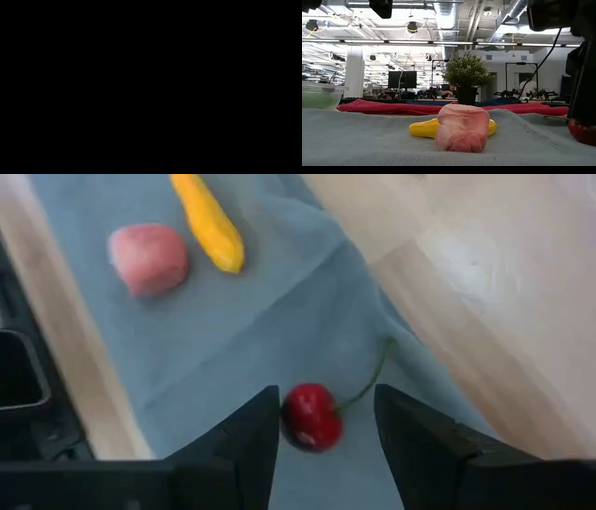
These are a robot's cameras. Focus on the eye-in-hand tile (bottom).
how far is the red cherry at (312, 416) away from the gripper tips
1.0 cm
